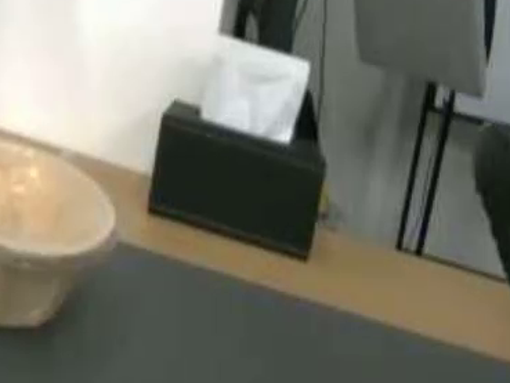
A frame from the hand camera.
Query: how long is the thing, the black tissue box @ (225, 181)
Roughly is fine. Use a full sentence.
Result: The physical length of the black tissue box @ (225, 181) comes to roughly 19 centimetres.
